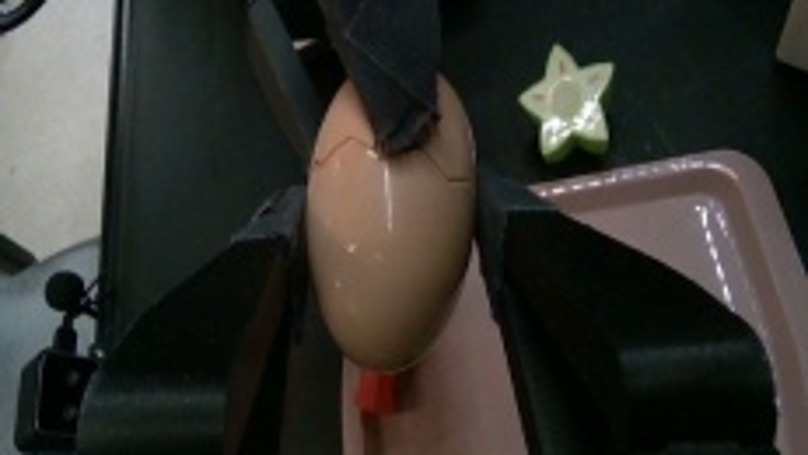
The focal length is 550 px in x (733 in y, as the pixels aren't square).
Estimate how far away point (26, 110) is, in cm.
196.5
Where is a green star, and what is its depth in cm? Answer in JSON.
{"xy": [564, 99], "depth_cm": 28.4}
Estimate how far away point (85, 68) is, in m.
1.886
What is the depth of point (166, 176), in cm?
44.4
